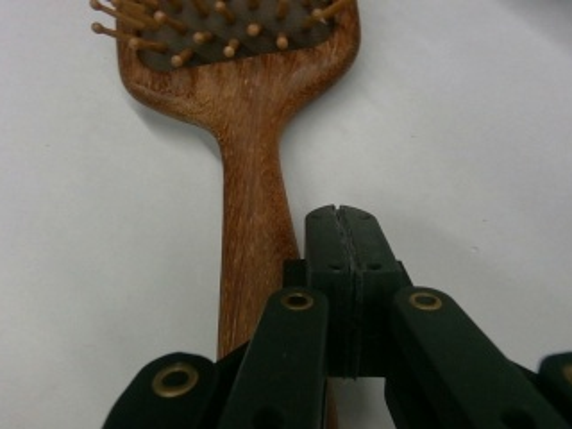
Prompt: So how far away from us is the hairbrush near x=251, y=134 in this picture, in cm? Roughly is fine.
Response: 11 cm

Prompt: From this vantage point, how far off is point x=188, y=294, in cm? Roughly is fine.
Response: 12 cm

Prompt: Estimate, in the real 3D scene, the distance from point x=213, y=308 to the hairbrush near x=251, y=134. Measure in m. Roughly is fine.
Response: 0.05 m

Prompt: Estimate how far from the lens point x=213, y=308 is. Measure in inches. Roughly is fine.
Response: 5 in

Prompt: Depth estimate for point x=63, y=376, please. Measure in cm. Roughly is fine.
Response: 12 cm

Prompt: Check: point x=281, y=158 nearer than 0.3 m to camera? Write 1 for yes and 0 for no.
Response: 1

